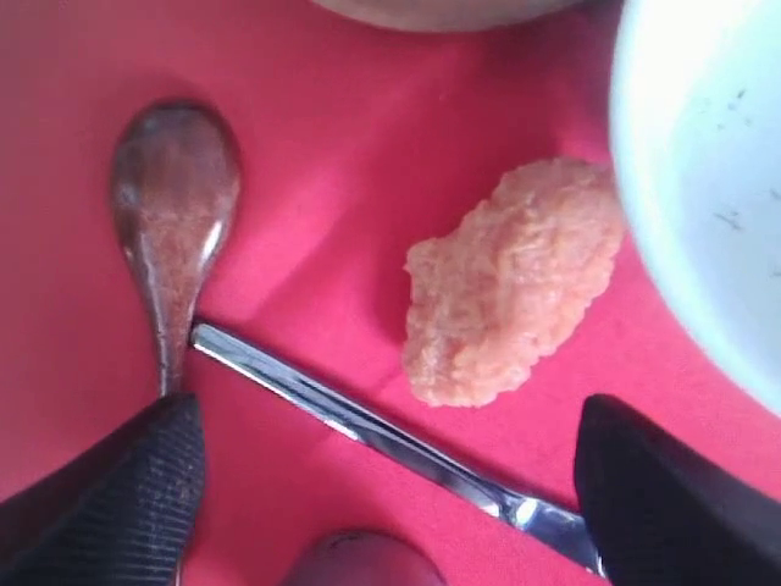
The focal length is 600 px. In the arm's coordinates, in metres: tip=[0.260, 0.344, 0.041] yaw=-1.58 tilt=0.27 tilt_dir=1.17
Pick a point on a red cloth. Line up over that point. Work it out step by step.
Red cloth: at (375, 134)
Where the gripper would land: (426, 370)
Error right in the image ~ -0.021 m
Error up in the image ~ 0.057 m
Image right, in the arm's axes = (cos(yaw), sin(yaw)) = (cos(-1.58), sin(-1.58)) = (-0.009, -1.000)
Image up, in the arm's axes = (-sin(yaw), cos(yaw)) = (1.000, -0.009)
Move = error right * image right + error up * image up = -0.021 * (-0.009, -1.000) + 0.057 * (1.000, -0.009) = (0.057, 0.020) m
New position = tip + move = (0.260, 0.344) + (0.057, 0.020) = (0.317, 0.364) m
Distance to move = sqrt(0.057**2 + 0.020**2) = 0.060 m
Lined up already (within 0.02 m)? 0.060 >= 0.02, so no
